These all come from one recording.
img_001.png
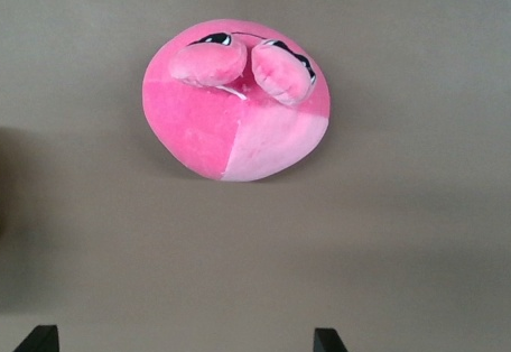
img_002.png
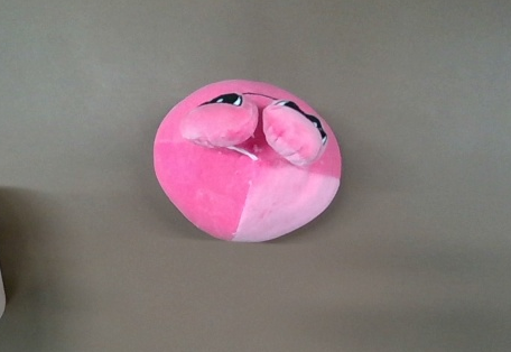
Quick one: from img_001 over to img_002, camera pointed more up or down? up
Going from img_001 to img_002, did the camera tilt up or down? up
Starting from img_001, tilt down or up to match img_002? up
